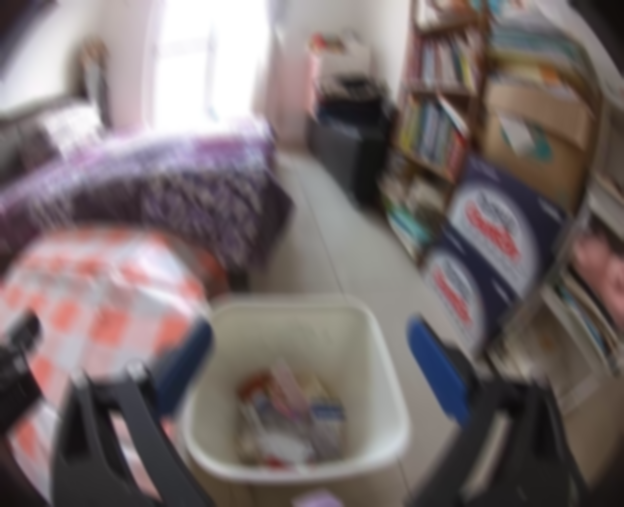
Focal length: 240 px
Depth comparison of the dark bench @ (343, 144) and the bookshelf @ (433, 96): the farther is the dark bench.
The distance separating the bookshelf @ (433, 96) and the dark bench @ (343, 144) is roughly 0.570 metres.
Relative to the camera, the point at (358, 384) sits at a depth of 0.322 metres.
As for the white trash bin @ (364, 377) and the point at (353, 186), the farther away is the point at (353, 186).
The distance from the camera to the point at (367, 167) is 1.087 metres.
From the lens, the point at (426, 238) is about 0.781 metres away.
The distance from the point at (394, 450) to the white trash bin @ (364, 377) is 0.138 metres.
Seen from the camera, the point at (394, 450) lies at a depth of 0.166 metres.
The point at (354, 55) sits 1.448 metres from the camera.
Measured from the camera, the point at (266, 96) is 1.920 metres away.
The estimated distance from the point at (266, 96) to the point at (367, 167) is 1.552 metres.
